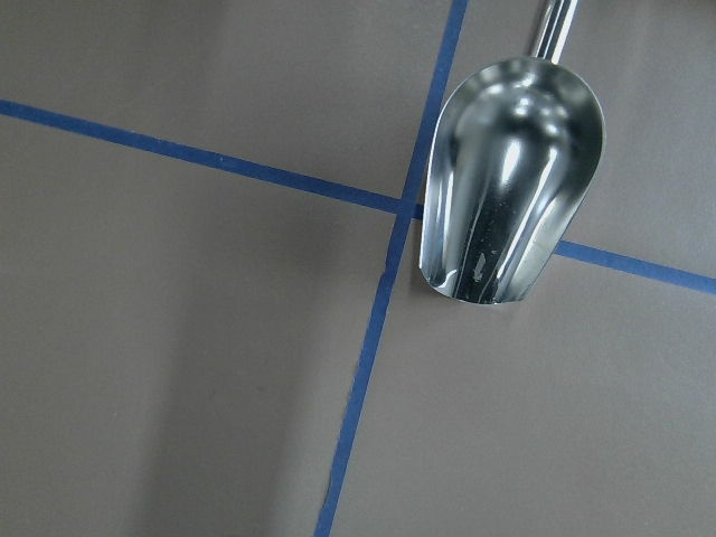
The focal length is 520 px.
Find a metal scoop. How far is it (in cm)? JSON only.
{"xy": [510, 191], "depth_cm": 30.6}
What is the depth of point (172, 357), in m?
0.337
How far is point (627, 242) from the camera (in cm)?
33.2
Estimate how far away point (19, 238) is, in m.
0.340
